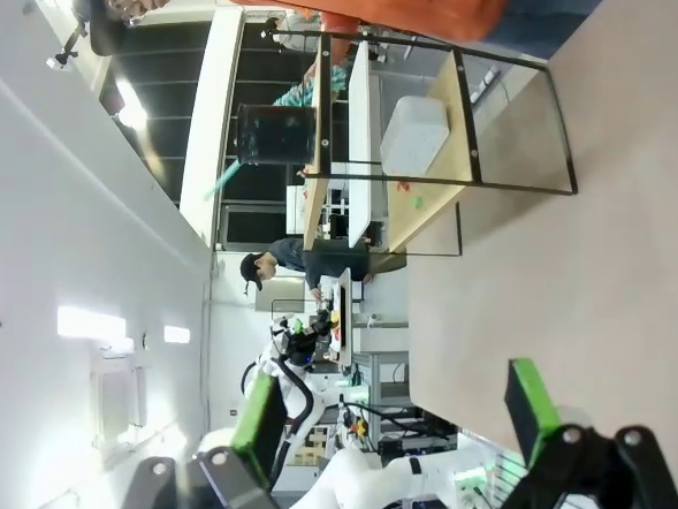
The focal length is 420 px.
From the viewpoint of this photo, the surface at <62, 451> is 2.1 m away.
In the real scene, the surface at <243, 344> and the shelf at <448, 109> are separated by 5.4 m, point to point.
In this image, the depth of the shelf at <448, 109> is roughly 0.5 m.
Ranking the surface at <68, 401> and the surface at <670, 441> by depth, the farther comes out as the surface at <68, 401>.
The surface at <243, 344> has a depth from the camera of 5.6 m.
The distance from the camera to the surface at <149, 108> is 5.4 m.
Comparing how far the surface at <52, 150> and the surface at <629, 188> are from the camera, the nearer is the surface at <629, 188>.
